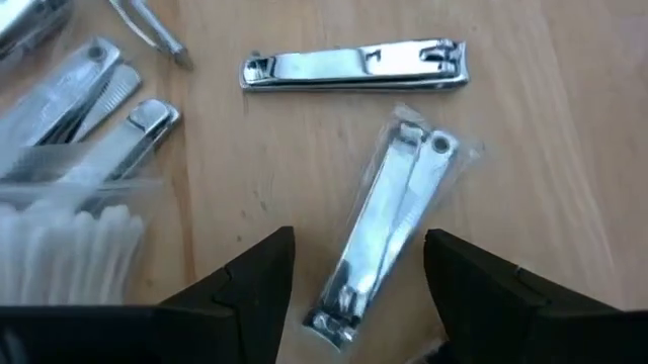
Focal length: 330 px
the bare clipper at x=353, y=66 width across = 1.4 cm
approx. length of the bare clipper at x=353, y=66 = 7.7 cm
